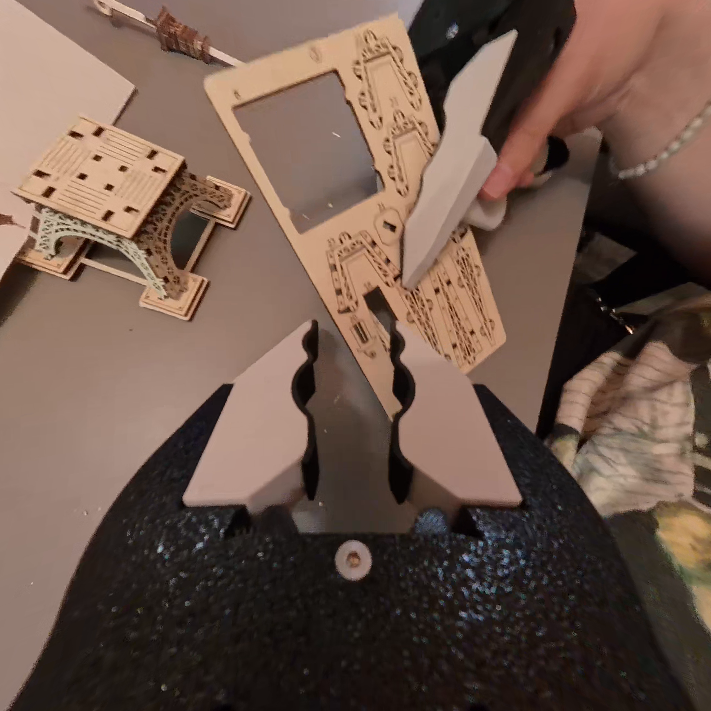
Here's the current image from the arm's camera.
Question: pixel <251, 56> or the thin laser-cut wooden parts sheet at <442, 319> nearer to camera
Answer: the thin laser-cut wooden parts sheet at <442, 319>

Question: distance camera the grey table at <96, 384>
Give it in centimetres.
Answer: about 14 cm

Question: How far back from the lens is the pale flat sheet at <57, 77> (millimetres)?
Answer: about 157 mm

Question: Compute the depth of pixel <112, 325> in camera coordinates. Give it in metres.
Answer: about 0.15 m

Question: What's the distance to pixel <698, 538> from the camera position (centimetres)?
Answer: about 15 cm

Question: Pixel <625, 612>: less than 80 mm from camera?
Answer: yes

